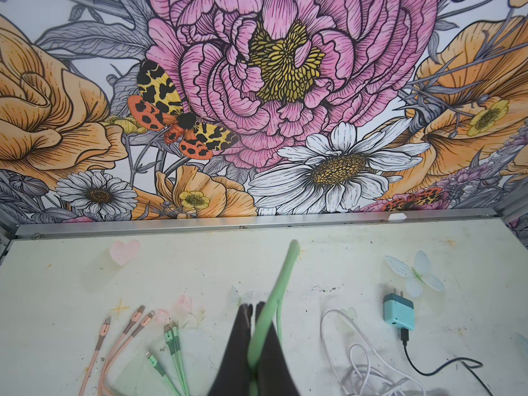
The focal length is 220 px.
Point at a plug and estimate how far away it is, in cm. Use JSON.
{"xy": [397, 306], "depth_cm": 39.1}
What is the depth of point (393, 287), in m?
0.440
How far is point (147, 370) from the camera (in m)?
0.317
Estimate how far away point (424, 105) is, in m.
0.345
